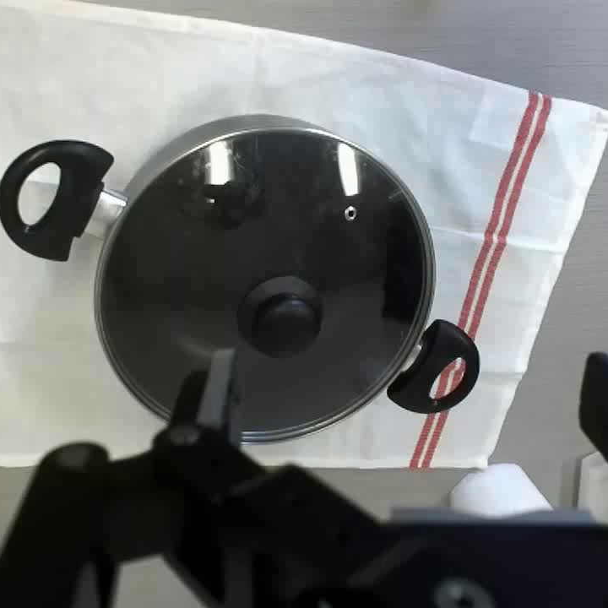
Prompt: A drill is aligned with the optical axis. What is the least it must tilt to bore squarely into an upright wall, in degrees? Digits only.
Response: 63

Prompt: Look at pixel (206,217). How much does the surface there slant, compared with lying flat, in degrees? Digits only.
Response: 3

